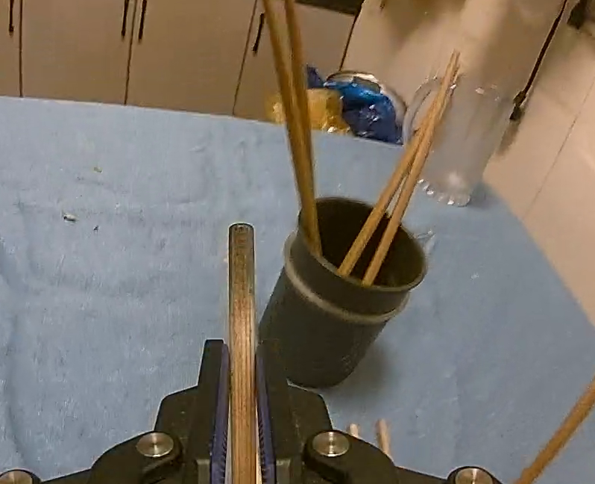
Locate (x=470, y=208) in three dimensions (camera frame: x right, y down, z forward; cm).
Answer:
(22.8, -4.2, 57.1)

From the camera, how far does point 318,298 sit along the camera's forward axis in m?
0.250

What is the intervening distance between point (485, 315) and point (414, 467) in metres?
0.190

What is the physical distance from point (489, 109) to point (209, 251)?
0.361m

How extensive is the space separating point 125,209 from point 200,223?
0.222 feet

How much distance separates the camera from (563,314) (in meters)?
0.449

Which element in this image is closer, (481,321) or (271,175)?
(481,321)

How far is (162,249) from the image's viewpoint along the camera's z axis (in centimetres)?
35.5

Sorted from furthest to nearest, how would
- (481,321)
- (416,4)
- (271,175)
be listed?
1. (416,4)
2. (271,175)
3. (481,321)

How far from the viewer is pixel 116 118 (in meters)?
0.498

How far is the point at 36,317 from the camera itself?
266 millimetres

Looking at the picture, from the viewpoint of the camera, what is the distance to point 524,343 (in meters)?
0.392

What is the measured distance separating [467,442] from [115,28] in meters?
1.394

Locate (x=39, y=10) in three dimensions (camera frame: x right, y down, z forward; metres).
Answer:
(-0.766, -0.713, 1.105)

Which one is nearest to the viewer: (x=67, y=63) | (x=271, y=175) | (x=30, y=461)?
(x=30, y=461)

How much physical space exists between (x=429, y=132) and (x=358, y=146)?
0.336 metres

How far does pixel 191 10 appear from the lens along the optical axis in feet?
4.092

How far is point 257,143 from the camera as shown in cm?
53.4

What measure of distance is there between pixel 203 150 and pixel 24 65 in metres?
1.139

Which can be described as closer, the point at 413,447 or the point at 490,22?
the point at 413,447

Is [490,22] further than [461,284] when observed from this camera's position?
Yes

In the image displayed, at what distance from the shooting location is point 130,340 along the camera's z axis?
0.917ft

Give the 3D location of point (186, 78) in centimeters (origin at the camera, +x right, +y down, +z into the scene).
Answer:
(-35.3, -53.2, 138.9)
